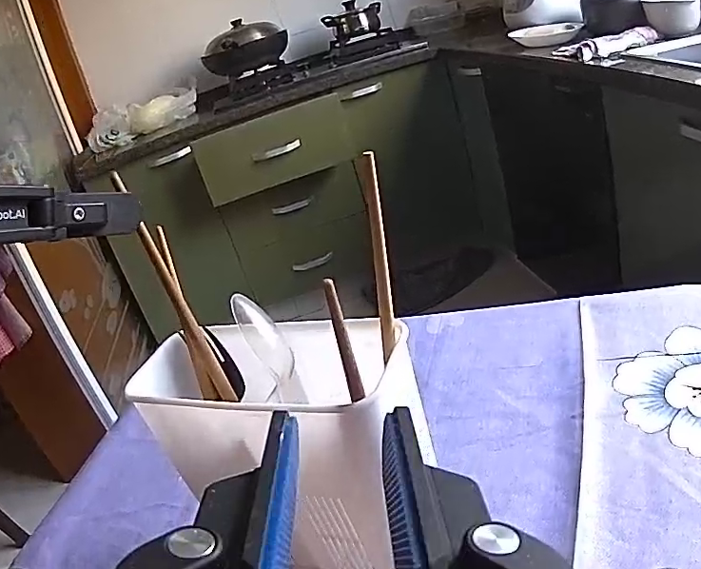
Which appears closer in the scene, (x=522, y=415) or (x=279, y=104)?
(x=522, y=415)

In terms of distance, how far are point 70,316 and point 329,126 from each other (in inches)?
36.79

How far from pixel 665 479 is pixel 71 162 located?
1969 mm

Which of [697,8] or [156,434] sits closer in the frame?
[156,434]

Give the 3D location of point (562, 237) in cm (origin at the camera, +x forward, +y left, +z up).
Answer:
(149.3, -56.7, 12.6)

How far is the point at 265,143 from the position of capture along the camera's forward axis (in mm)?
1716

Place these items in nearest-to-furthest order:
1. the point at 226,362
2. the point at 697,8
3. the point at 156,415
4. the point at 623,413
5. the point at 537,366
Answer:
the point at 156,415 → the point at 226,362 → the point at 623,413 → the point at 537,366 → the point at 697,8

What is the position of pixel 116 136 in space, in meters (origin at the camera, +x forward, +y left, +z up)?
(1.909, 0.822, 0.525)

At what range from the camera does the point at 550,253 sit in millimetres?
1617

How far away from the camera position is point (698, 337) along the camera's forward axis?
41.0cm

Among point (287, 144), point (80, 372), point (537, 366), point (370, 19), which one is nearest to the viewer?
point (537, 366)

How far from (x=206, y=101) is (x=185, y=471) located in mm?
1958

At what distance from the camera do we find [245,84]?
6.439ft

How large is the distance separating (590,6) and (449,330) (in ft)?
3.708

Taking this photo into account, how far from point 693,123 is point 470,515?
3.047 ft

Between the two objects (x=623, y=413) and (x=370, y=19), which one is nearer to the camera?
(x=623, y=413)

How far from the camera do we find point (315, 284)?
6.829ft

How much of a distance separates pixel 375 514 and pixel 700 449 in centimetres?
22.4

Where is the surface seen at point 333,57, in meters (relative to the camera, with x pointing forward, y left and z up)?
(1.922, 0.055, 0.784)

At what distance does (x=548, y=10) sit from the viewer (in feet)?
4.515

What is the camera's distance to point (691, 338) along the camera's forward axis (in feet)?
1.355

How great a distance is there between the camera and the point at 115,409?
1518mm

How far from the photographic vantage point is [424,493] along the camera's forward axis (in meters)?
0.091
